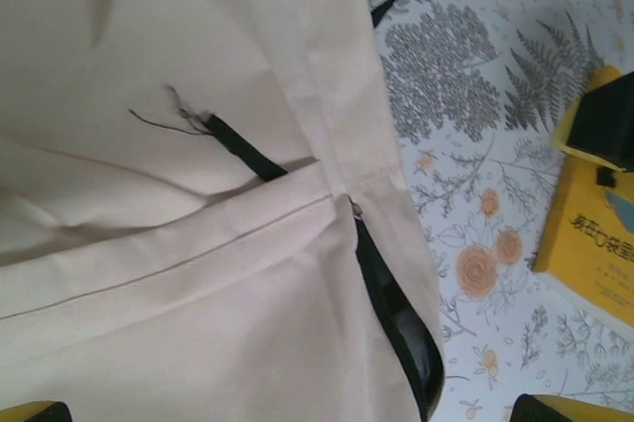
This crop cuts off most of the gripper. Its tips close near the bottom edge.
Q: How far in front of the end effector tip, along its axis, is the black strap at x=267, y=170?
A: 0.15 metres or so.
